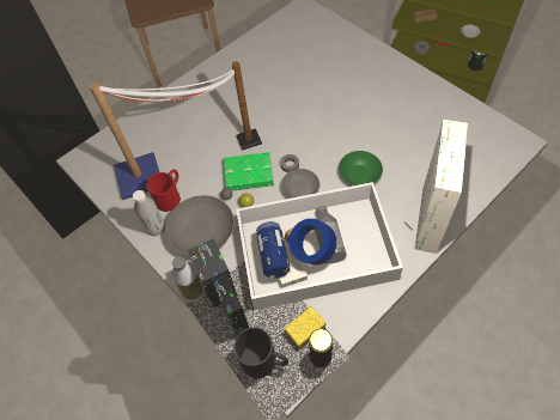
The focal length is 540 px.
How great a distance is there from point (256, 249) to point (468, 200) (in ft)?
2.00

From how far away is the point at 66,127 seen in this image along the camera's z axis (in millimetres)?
2186

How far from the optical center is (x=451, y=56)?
2.58 m

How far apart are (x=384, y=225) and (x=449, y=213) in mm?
197

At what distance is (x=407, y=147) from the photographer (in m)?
1.61

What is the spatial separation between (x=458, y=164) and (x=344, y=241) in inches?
15.38

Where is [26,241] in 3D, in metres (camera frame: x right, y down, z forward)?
(-1.221, 0.149, 2.615)

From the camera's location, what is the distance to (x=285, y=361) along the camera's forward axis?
1233 millimetres

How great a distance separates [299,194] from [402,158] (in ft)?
1.08

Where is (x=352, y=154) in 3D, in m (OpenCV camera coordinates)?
(0.214, -0.162, 1.572)

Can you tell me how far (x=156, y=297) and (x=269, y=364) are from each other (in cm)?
129.5

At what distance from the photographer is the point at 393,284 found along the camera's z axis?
139.0 cm

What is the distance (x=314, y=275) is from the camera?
4.629 feet

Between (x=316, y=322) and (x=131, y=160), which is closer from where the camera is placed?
(x=316, y=322)

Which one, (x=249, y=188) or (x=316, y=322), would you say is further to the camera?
(x=249, y=188)

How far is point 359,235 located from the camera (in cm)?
146.3

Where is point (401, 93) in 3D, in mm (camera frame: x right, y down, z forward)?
(395, -376, 1719)

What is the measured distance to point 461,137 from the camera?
1.24 m

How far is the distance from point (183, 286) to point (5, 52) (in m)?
1.11

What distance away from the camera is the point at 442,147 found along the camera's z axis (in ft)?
4.03
